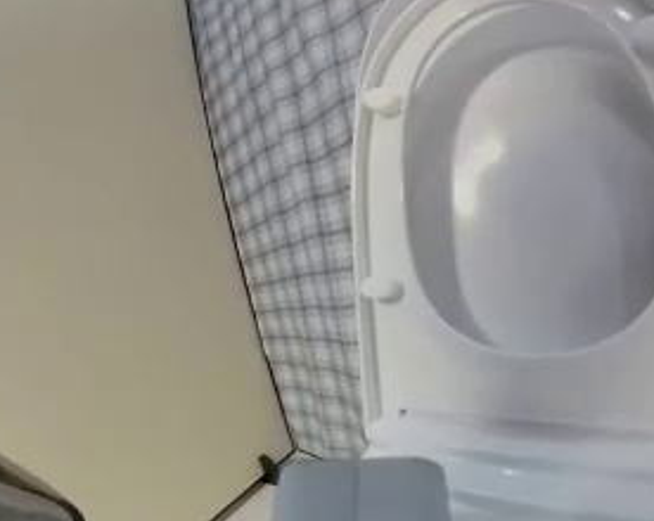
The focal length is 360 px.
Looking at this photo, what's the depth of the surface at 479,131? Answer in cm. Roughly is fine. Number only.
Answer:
37
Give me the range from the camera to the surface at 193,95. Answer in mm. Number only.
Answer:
1103
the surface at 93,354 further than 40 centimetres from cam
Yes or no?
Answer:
Yes.
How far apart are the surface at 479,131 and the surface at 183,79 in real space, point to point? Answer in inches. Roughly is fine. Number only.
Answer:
40
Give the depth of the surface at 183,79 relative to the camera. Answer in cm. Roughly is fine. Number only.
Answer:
108
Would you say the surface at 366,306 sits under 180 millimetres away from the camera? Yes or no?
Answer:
No.
